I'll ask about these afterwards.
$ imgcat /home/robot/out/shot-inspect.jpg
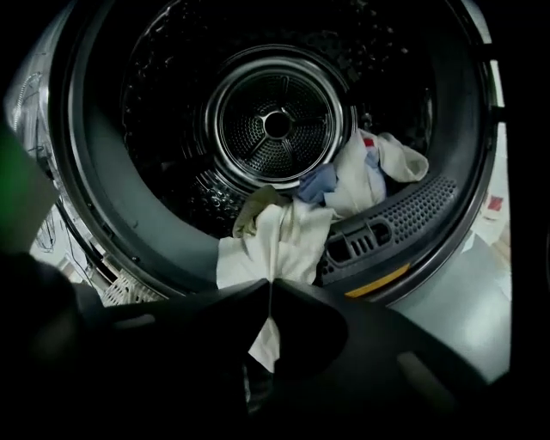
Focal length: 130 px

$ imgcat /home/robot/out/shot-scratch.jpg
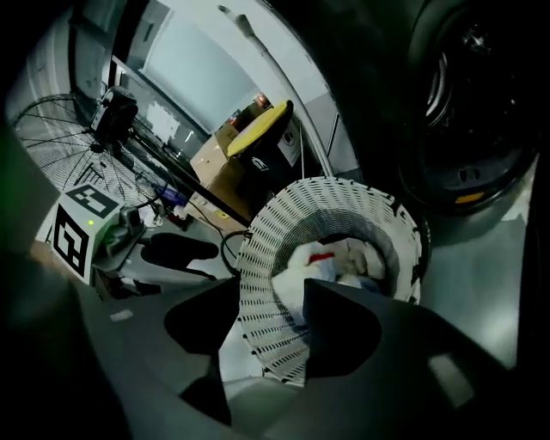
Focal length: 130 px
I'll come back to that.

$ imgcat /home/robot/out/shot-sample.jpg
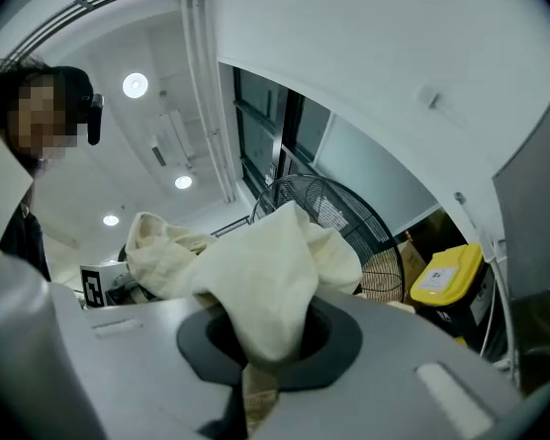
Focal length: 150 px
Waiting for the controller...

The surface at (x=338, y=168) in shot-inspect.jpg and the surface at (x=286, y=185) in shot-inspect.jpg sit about 30.7 cm from each other.
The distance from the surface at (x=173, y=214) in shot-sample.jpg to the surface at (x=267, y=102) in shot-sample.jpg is 489.7 cm.
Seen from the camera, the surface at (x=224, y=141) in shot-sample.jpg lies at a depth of 354.1 cm.
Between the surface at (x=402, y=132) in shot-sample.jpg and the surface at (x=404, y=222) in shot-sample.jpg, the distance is 85.7 cm.
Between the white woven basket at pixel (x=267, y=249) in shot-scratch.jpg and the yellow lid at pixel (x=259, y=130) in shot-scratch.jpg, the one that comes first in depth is the white woven basket.
